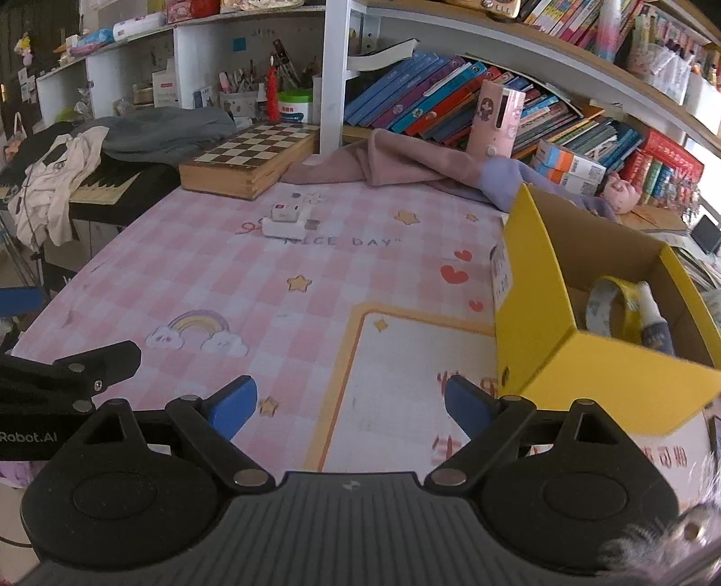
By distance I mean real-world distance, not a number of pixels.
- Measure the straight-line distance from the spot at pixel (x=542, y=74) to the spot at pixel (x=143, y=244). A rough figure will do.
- roughly 91 centimetres
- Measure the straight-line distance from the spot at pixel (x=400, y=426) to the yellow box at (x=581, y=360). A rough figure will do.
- roughly 15 centimetres
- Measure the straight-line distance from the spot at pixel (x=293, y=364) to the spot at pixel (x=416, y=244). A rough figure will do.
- roughly 23 centimetres
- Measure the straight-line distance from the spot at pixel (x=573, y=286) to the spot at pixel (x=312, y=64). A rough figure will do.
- roughly 78 centimetres
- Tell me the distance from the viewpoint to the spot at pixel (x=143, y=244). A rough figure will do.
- Looks like 39 centimetres.
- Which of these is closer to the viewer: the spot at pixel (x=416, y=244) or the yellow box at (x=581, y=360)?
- The yellow box at (x=581, y=360), by the look of it.
